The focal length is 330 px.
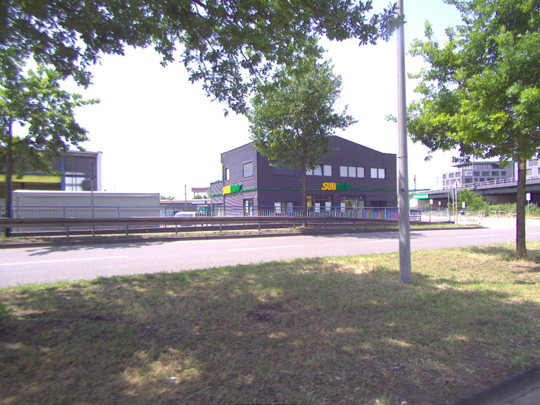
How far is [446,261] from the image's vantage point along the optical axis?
8081 millimetres

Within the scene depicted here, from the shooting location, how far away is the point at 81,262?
7.64m

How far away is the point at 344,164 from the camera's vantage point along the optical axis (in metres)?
33.7

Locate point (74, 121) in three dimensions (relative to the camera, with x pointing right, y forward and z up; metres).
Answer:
(-7.14, 12.10, 2.84)

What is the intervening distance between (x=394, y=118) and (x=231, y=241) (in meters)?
7.51

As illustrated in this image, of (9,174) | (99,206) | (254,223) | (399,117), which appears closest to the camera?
(399,117)

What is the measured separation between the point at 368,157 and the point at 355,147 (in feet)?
6.51

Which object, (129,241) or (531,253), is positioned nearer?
(531,253)

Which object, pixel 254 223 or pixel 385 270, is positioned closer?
pixel 385 270

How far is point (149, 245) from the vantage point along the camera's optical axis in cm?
1069

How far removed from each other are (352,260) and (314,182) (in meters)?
24.2

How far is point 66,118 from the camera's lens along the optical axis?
37.0 feet

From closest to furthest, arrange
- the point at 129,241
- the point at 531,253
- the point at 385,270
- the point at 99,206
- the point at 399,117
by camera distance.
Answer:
the point at 399,117, the point at 385,270, the point at 531,253, the point at 129,241, the point at 99,206

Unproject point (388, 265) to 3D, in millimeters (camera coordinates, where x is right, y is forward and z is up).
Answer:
(2589, 7255, -1322)

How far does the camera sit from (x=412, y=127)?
10.1 meters

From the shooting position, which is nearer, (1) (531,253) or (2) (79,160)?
(1) (531,253)

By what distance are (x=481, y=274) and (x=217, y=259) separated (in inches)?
227

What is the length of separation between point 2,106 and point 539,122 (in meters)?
14.6

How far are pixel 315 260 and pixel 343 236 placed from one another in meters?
7.23

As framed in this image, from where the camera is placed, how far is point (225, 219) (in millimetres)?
14908

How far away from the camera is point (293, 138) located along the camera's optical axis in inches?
658

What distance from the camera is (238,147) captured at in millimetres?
30571

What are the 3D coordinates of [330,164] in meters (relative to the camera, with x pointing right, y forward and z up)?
(5.98, 32.61, 3.62)
